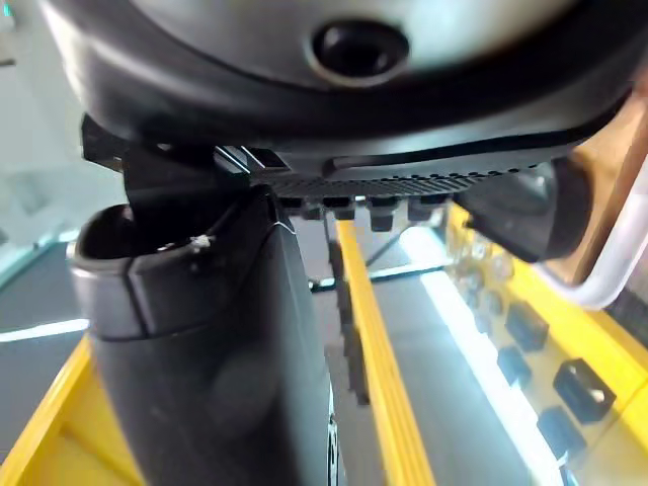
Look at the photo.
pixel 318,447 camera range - 0.078 metres
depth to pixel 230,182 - 0.063 metres
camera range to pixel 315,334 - 0.082 metres
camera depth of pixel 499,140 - 0.060 metres
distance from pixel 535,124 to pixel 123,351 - 0.079 metres
